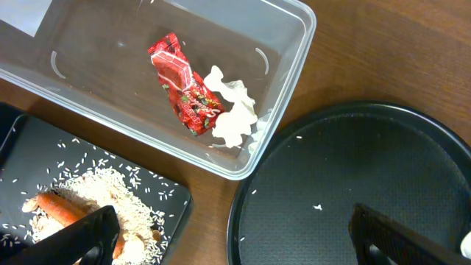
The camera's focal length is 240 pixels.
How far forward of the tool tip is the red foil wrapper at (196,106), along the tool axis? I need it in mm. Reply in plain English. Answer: Depth-wise, along the approach, the red foil wrapper at (196,106) lies in front of the fingers by 225 millimetres.
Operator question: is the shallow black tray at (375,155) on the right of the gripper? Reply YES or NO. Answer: YES
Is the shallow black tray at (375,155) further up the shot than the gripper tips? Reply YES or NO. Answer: YES.
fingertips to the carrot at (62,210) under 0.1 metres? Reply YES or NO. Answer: NO
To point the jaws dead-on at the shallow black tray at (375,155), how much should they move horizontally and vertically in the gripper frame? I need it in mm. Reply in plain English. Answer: To center the shallow black tray at (375,155) on the tool axis, the gripper moves 192 millimetres right and 99 millimetres down.
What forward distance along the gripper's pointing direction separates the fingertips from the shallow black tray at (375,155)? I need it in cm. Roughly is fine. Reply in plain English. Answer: The axial distance from the jaws to the shallow black tray at (375,155) is 21 centimetres.
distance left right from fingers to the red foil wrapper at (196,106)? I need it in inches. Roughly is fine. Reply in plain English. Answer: In the left-right direction, the red foil wrapper at (196,106) is displaced from the claw by 2 inches left.
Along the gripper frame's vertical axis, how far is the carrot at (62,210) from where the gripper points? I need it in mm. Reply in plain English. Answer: For the arm to point straight at the carrot at (62,210), its up/down shift in the tool frame is 140 millimetres down.
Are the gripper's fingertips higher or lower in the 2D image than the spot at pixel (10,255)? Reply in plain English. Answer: In the 2D image, the gripper's fingertips appear higher than the spot at pixel (10,255).
